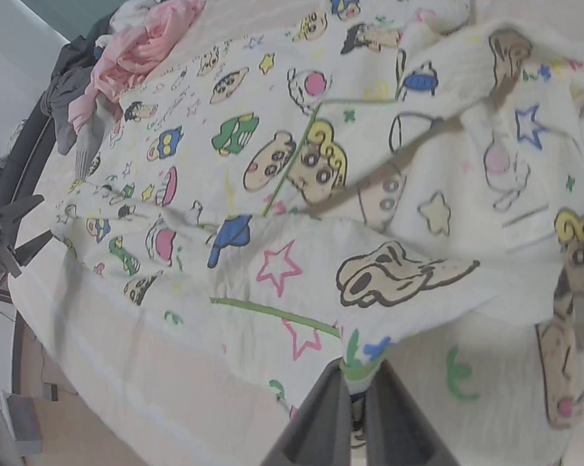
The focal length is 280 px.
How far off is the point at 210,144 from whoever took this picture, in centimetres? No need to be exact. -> The camera is 26 centimetres from the point at 210,144.
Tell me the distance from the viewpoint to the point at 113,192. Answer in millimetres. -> 355 millimetres, roughly.
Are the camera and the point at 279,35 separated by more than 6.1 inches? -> yes
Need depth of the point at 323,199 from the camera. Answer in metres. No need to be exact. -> 0.16 metres.
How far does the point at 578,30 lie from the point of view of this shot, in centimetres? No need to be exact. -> Depth: 10 centimetres.
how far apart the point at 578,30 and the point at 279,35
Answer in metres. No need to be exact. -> Just about 0.29 metres.
